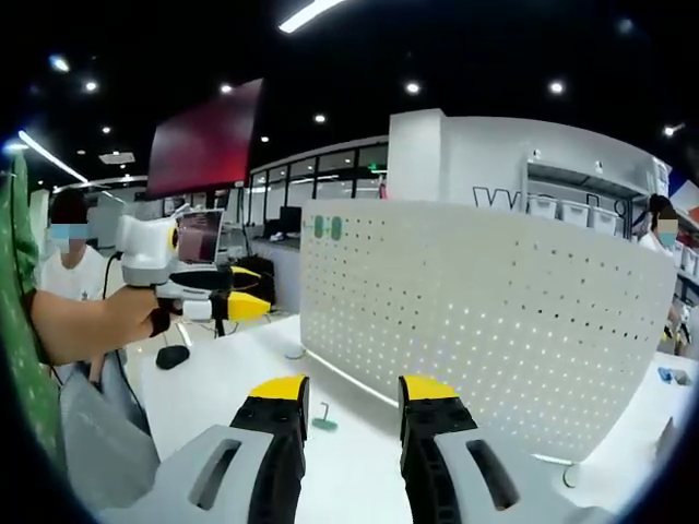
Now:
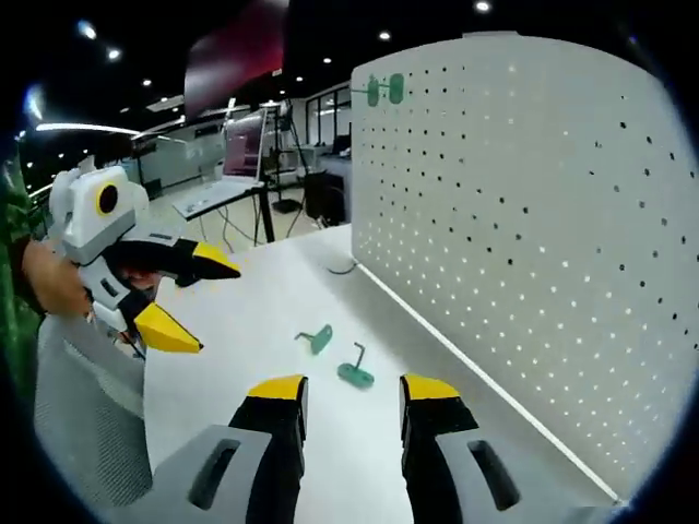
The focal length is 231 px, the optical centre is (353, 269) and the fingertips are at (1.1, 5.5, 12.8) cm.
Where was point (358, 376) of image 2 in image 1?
[326, 425]
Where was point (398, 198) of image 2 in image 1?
[337, 306]
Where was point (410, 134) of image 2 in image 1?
[345, 264]
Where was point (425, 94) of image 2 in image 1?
[357, 237]
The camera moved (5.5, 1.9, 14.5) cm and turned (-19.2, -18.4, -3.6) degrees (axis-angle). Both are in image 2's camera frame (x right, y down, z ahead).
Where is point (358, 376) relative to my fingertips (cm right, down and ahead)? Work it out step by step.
Same point in image 1: (326, 425)
Lens distortion: too large to triangulate
Estimated depth ≈ 24.6 cm
Right of the camera ≈ 0.6 cm
Down from the camera ≈ 12.4 cm
From the fingertips = (right, down, depth) - fingertips = (0.6, 12.4, 24.6) - (1.1, 5.5, 12.8) = (-0.5, 6.9, 11.8) cm
Would closing now pinch that exact spot? no
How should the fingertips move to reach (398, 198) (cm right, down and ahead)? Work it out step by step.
Same point in image 1: (337, 306)
Lens distortion: too large to triangulate
Estimated depth ≈ 29.6 cm
Right of the camera ≈ 6.0 cm
Down from the camera ≈ -9.7 cm
From the fingertips = (right, down, depth) - fingertips = (6.0, -9.7, 29.6) - (1.1, 5.5, 12.8) = (4.9, -15.2, 16.8) cm
Would closing now pinch that exact spot? no
